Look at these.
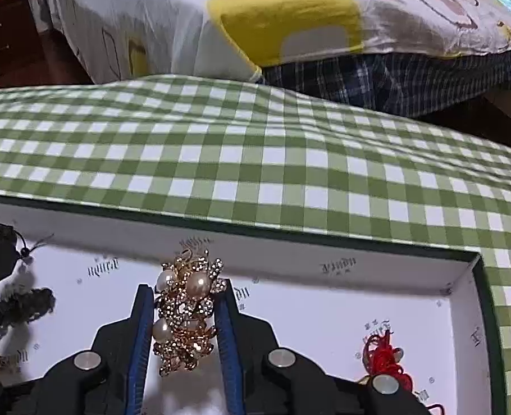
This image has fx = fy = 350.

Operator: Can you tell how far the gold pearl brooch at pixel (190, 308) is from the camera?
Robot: Approximately 11.7 cm
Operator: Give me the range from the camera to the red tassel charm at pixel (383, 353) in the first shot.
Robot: Approximately 14.3 cm
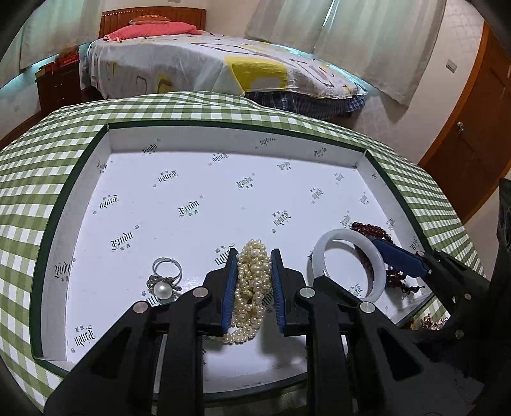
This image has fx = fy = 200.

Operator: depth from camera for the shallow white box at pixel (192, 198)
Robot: Approximately 15.7 cm
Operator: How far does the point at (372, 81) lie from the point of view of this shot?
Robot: Approximately 109.9 cm
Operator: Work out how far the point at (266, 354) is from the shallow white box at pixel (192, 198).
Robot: Approximately 12.8 cm
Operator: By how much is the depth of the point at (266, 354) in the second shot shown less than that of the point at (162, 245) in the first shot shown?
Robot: 7.5 cm
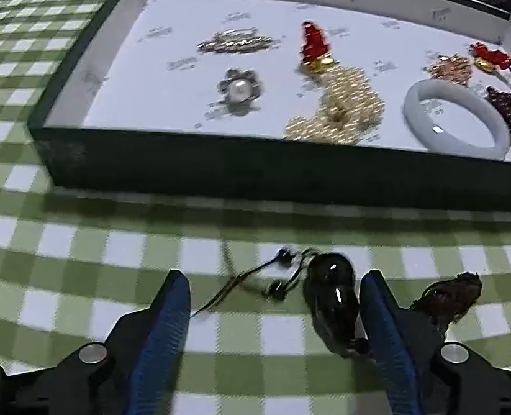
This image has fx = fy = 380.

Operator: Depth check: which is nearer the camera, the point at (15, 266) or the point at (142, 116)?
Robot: The point at (15, 266)
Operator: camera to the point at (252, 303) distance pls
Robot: Approximately 12.9 cm
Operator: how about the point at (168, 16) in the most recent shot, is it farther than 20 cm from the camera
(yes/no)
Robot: Yes
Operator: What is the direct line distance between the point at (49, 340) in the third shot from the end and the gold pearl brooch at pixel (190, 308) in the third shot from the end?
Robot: Approximately 8.8 cm
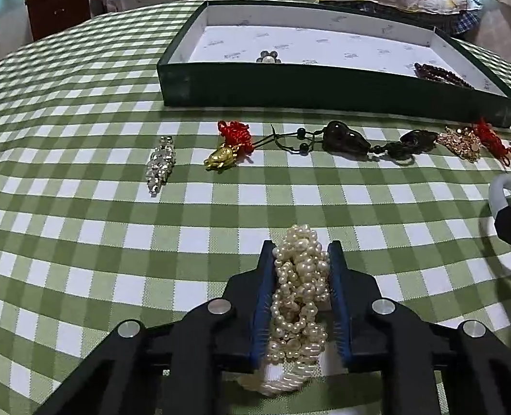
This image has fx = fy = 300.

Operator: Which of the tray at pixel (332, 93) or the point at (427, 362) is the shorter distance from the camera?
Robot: The point at (427, 362)
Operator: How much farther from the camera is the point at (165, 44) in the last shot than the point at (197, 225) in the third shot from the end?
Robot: 15.3 cm
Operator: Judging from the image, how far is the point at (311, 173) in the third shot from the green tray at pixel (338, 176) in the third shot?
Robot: Approximately 1.1 cm
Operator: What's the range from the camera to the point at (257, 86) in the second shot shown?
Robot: Approximately 41.6 cm
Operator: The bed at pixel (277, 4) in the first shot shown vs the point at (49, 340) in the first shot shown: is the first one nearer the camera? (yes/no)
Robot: No
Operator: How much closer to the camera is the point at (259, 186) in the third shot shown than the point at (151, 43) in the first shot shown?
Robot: 28.2 cm
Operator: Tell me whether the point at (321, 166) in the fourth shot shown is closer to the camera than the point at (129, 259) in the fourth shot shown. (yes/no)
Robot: No
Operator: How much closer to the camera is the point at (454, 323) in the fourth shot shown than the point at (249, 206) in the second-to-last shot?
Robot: 4.6 cm
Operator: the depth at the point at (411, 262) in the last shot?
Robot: Approximately 13.0 cm
